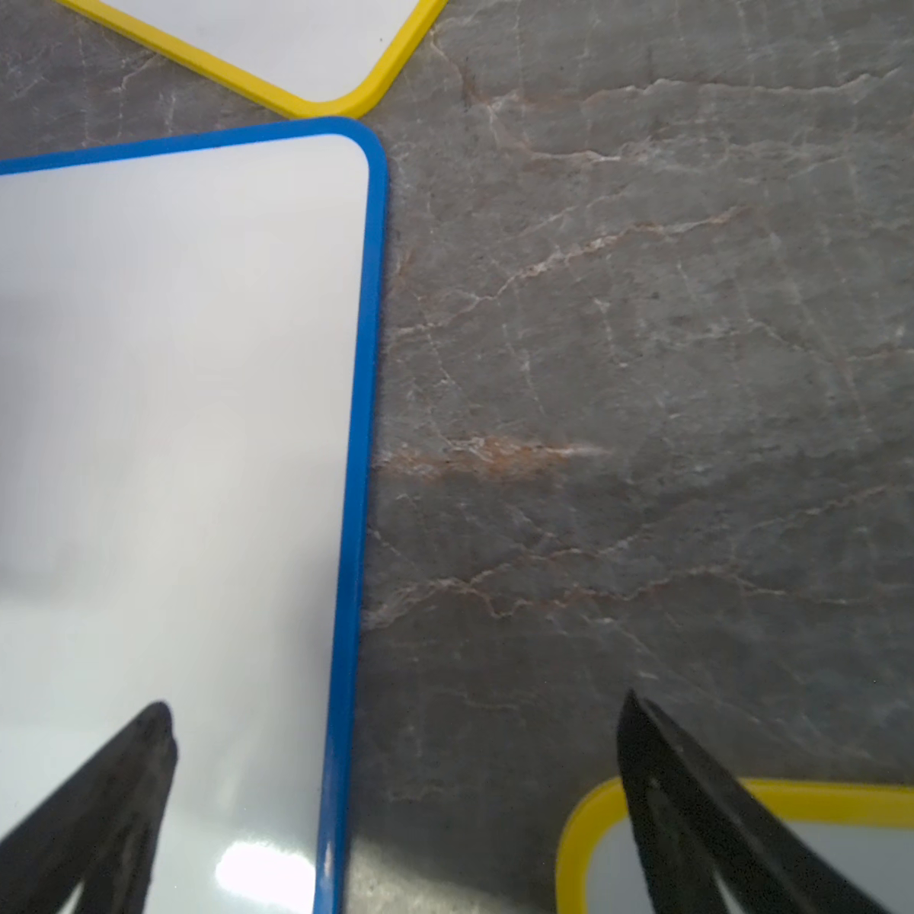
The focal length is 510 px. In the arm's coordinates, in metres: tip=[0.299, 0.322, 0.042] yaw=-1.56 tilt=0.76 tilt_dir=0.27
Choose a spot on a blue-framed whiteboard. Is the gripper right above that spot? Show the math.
Blue-framed whiteboard: at (79, 452)
Spot straight below the gripper: (424, 707)
Error right in the image ≈ -0.107 m
Error up in the image ≈ 0.063 m
Image right, in the arm's axes = (cos(yaw), sin(yaw)) = (cos(-1.56), sin(-1.56)) = (0.011, -1.000)
Image up, in the arm's axes = (-sin(yaw), cos(yaw)) = (1.000, 0.011)
Move = error right × image right + error up × image up = -0.107 × (0.011, -1.000) + 0.063 × (1.000, 0.011) = (0.062, 0.108) m
Goal = tip + move = (0.299, 0.322) + (0.062, 0.108) = (0.361, 0.430) m
Length of the move = √(0.062² + 0.108²) = 0.125 m
Lined up (within 0.02 m)? 0.125 ≥ 0.02, so no
